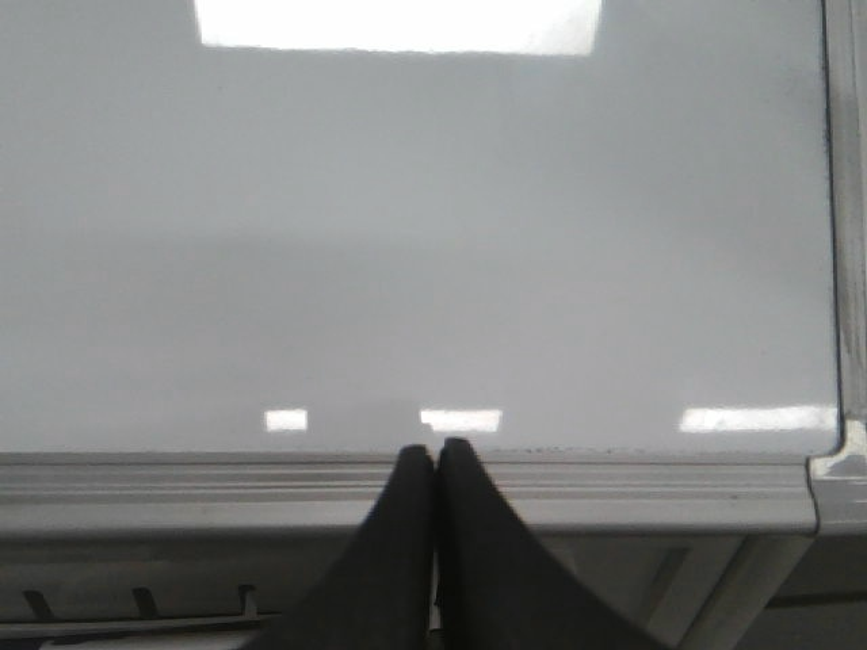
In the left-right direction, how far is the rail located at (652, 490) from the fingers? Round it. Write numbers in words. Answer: Six centimetres to the right
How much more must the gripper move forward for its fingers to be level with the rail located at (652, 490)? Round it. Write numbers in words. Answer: Six centimetres
